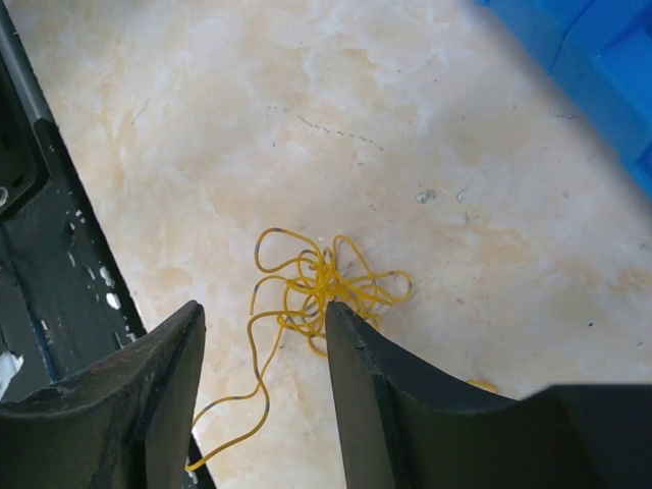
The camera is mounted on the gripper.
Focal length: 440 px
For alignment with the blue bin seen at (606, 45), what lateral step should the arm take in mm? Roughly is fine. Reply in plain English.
That's 103 mm to the right.
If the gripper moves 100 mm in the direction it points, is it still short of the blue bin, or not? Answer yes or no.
no
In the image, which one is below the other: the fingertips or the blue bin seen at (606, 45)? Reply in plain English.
In the image, the fingertips are below the blue bin seen at (606, 45).
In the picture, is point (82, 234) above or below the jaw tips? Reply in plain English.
In the picture, point (82, 234) is above the jaw tips.
